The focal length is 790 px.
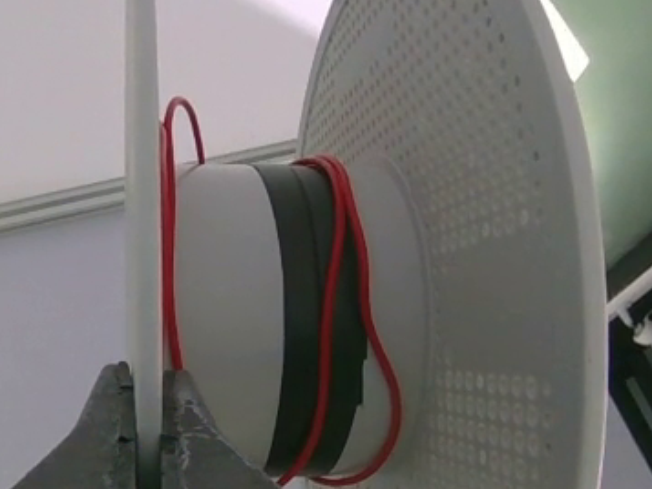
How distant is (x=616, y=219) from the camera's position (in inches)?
87.31

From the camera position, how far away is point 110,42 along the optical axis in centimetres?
79.3

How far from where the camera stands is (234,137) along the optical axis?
1.023 m

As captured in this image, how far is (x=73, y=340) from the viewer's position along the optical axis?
911 millimetres

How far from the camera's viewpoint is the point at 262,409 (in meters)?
0.202

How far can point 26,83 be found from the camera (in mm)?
791

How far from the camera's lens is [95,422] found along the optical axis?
10.9 centimetres

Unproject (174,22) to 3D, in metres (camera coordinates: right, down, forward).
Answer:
(-0.158, -0.229, 0.809)

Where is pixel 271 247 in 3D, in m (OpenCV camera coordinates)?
(-0.016, 0.001, 0.219)

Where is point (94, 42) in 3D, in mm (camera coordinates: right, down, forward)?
(-237, -206, 783)

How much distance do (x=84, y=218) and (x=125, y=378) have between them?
911 mm

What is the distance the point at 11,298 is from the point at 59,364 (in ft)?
0.357

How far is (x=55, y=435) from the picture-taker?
0.850m

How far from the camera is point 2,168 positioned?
0.886 meters
